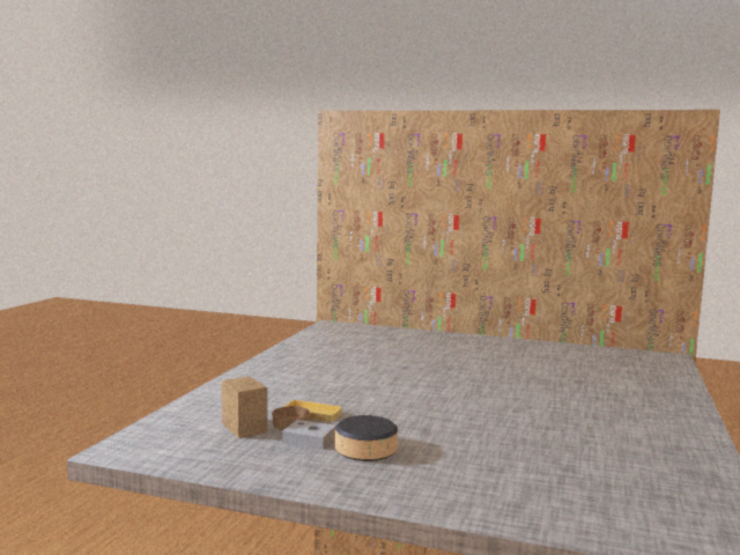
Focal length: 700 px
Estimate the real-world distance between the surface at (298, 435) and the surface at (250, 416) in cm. 7.9
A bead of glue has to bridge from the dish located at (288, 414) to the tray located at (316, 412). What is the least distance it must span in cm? 0.6
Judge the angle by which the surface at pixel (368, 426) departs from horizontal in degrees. 0
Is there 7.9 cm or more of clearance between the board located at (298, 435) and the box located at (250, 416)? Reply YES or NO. NO
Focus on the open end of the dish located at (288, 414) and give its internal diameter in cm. 5.4
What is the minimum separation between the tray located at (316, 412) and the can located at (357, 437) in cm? 7.2
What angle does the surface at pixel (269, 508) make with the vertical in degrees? 0
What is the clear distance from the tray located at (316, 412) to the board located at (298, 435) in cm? 5.4
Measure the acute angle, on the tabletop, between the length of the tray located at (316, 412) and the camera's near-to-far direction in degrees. 71
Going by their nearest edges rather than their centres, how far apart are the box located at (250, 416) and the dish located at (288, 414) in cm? 1.5
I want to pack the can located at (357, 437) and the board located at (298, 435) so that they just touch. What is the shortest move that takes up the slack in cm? 1.2
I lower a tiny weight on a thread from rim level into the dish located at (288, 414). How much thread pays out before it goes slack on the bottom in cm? 1.6
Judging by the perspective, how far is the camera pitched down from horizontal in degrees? 9
